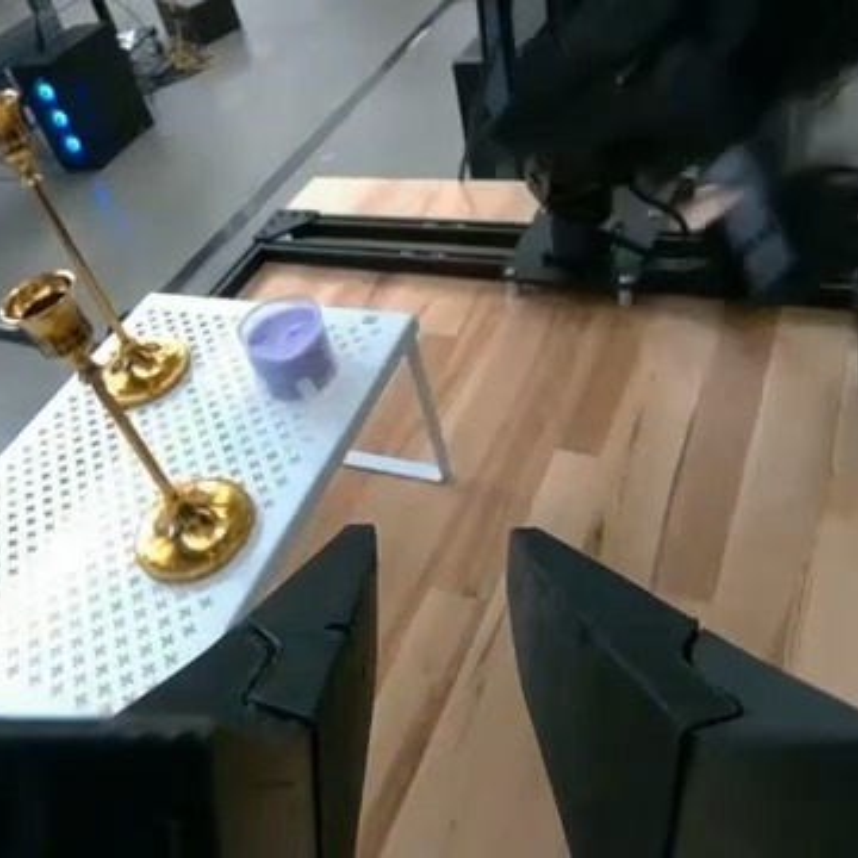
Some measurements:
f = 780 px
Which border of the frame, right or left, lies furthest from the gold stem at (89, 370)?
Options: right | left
right
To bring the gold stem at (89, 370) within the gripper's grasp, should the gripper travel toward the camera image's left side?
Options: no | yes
yes
